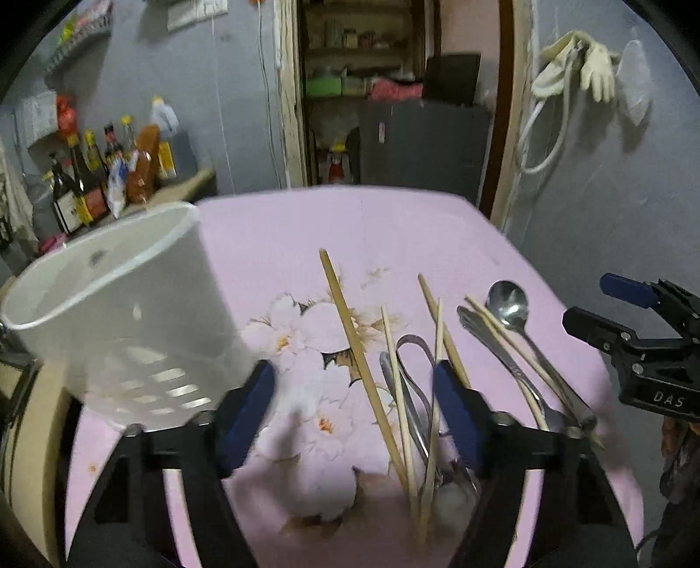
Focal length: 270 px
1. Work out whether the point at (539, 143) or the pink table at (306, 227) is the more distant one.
The point at (539, 143)
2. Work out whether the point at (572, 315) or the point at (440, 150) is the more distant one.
The point at (440, 150)
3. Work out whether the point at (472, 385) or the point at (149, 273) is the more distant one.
The point at (472, 385)
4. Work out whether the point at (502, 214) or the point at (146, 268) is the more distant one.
The point at (502, 214)
